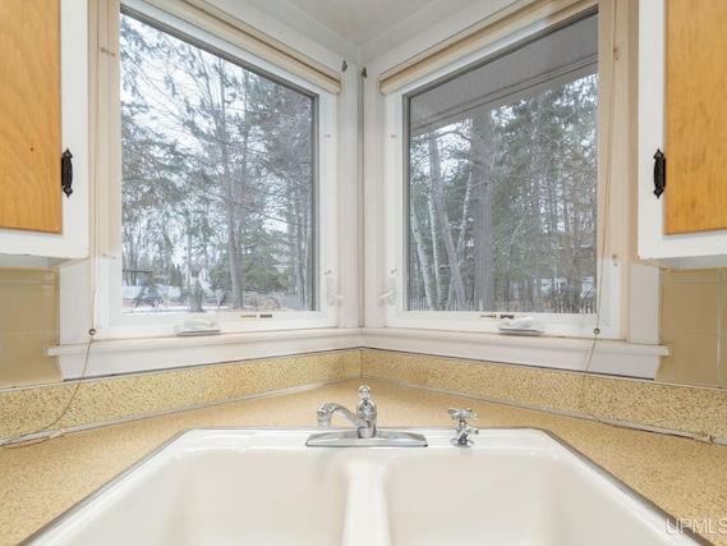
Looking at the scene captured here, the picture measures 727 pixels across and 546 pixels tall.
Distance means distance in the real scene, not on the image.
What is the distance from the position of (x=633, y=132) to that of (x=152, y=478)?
142cm

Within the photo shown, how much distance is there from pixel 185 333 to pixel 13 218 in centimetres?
59

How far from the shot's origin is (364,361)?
162 cm

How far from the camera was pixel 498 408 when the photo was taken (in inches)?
45.4

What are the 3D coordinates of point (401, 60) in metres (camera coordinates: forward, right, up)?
(1.57, 0.16, 0.89)

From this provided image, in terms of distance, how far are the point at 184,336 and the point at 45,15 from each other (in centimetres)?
83

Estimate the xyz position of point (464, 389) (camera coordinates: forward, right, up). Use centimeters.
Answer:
(129, 35, -40)

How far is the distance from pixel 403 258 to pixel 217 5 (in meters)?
1.13

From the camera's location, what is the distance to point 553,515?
794 mm

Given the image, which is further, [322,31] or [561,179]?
[322,31]

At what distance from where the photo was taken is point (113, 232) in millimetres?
1070

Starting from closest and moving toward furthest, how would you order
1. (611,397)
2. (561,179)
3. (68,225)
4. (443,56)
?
(68,225) → (611,397) → (561,179) → (443,56)

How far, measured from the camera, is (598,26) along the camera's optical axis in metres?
1.10

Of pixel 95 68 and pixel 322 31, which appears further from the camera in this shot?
pixel 322 31

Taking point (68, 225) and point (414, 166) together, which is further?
point (414, 166)

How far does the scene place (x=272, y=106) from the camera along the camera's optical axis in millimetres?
1512

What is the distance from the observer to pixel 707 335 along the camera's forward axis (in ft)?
2.88

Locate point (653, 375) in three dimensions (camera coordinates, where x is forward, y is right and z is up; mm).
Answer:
(942, 737, -260)

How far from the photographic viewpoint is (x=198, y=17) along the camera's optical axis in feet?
4.03

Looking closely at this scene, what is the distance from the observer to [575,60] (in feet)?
3.87

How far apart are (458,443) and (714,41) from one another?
0.93 meters

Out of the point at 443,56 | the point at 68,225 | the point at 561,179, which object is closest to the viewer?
the point at 68,225

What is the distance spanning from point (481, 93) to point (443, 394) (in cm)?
112
